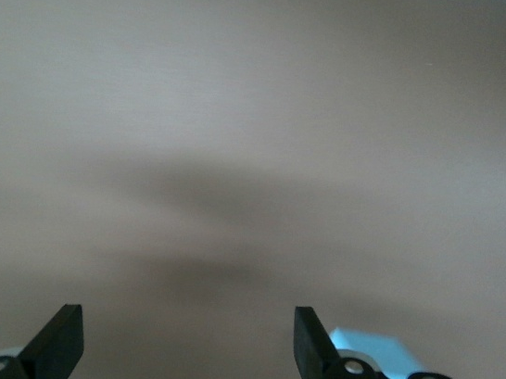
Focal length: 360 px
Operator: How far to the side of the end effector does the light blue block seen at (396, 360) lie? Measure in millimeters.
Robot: 183 mm to the right
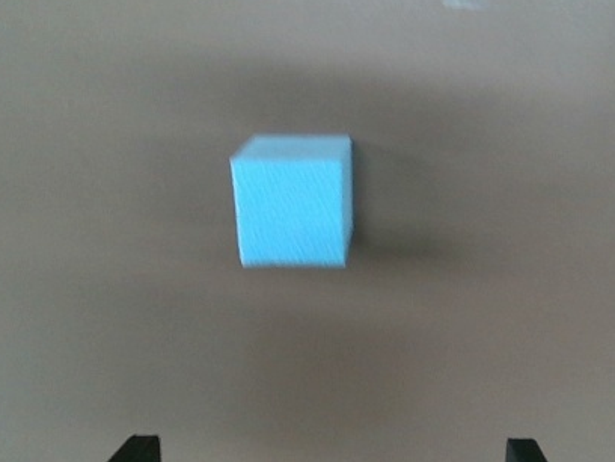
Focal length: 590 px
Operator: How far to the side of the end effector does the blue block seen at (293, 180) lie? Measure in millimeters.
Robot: 33 mm to the left
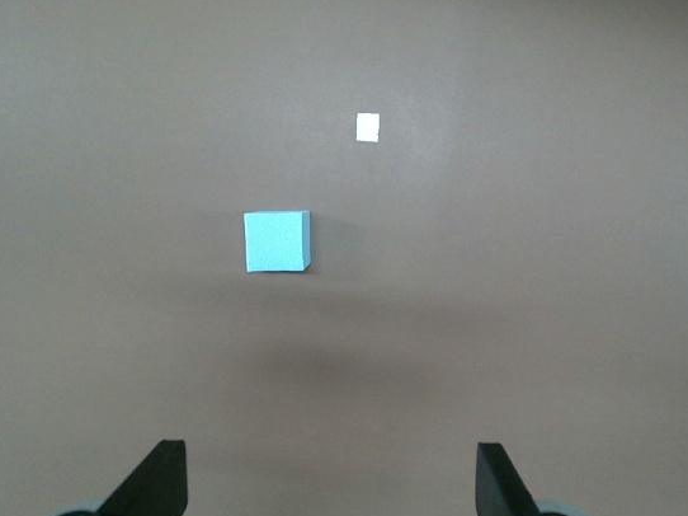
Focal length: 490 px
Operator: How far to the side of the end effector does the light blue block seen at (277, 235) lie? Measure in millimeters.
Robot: 79 mm to the left
